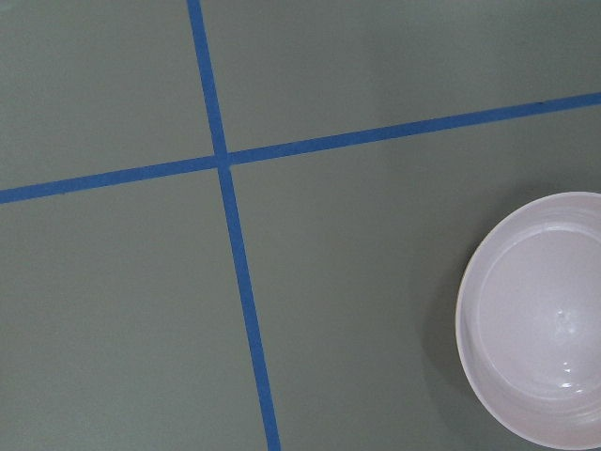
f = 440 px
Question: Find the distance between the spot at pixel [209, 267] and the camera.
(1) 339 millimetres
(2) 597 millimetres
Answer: 1

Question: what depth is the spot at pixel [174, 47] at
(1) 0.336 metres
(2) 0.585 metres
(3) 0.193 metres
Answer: 1

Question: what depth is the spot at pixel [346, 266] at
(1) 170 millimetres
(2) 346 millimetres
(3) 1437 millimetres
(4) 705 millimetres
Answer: 2

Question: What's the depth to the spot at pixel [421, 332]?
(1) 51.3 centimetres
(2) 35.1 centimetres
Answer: 2

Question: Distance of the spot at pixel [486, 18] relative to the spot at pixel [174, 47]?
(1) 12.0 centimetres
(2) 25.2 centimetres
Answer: 2

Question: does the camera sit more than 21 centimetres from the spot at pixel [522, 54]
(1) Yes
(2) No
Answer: 1

